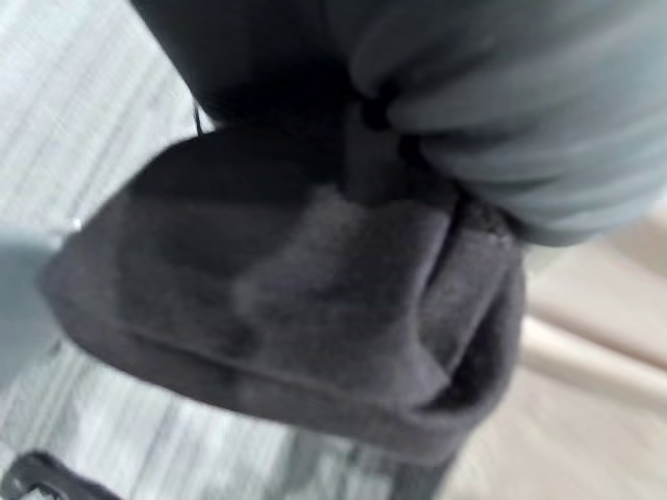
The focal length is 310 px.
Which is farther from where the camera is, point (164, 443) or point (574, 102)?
point (164, 443)

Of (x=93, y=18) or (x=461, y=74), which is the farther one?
(x=93, y=18)

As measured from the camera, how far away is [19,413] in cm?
54.1

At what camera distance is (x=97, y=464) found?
55.4cm

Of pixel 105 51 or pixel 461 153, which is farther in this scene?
pixel 105 51

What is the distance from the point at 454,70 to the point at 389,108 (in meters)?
0.02

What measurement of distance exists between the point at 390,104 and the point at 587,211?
0.05m

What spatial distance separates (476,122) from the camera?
2.25 inches

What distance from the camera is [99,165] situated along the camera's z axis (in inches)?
23.80

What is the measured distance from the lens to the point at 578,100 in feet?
0.17

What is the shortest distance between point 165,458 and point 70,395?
0.20 metres

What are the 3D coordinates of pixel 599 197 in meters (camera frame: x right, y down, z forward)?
(0.054, -0.013, 0.067)

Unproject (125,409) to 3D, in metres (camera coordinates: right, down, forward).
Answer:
(-0.392, 0.272, 0.571)

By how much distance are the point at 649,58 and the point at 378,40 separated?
0.135 ft

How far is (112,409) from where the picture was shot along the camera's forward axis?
56.8cm

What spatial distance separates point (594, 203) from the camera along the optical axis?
0.07 metres

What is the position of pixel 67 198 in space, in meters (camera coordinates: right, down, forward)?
(-0.512, -0.114, 0.587)

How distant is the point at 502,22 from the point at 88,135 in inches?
31.06

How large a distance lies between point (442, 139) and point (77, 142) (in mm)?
778

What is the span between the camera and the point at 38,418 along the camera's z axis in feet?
1.79

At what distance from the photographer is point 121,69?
63.9cm
